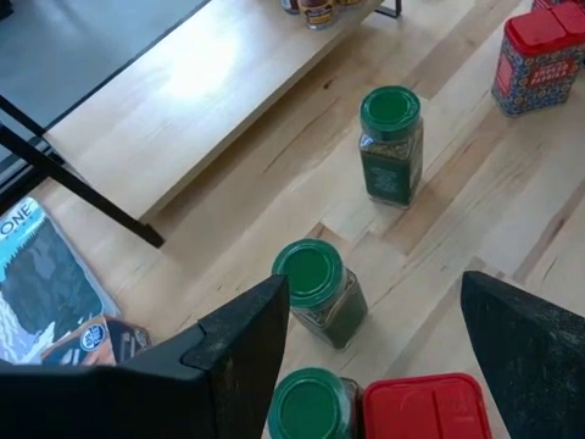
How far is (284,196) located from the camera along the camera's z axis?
0.402 metres

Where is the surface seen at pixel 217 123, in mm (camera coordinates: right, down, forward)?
(-75, -97, 411)

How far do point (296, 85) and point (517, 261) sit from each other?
1.025ft

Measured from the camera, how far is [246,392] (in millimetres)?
76

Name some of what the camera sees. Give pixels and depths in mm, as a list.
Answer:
- red tin [429, 409]: 206 mm
- green-lidded jar [308, 409]: 199 mm

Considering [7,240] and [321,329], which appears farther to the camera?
[7,240]

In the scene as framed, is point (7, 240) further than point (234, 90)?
Yes

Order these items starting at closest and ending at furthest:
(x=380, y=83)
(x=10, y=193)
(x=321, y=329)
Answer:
(x=321, y=329) < (x=380, y=83) < (x=10, y=193)

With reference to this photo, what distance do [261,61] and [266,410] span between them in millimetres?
414

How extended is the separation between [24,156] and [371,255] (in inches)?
10.48

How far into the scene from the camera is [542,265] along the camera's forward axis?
29.9cm

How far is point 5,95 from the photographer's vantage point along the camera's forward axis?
7.382 ft

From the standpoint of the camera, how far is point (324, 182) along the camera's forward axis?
397mm

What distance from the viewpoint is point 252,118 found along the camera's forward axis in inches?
16.18

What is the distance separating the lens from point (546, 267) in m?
0.298

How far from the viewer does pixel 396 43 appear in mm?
465

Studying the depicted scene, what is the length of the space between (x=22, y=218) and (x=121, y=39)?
212.2 centimetres

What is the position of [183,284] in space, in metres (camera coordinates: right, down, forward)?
(-0.102, 0.062, 0.385)
